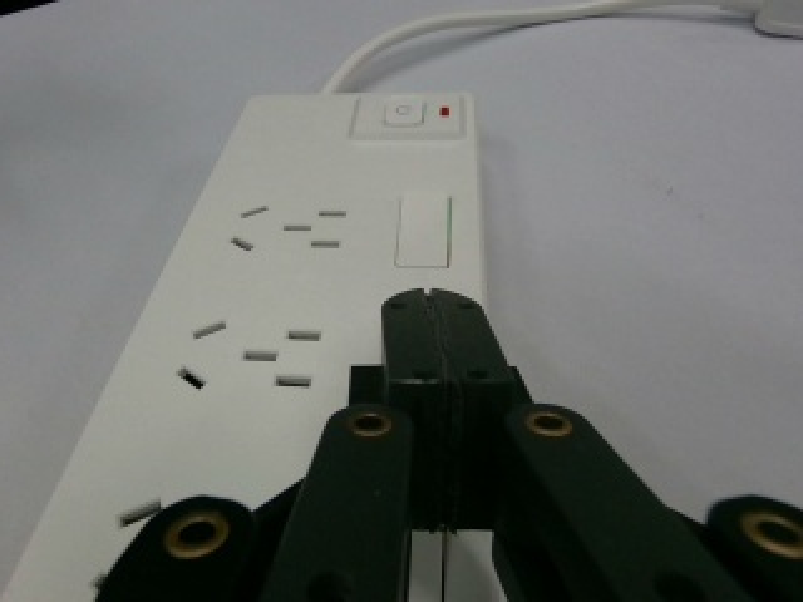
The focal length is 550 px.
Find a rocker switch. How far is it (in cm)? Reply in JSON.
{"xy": [425, 229], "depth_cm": 14.7}
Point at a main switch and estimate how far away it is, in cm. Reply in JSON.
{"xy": [410, 116], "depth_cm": 18.3}
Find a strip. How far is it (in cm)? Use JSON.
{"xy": [277, 289], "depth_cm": 13.7}
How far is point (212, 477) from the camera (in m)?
0.105
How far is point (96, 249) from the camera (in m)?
0.190
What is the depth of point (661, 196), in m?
0.187
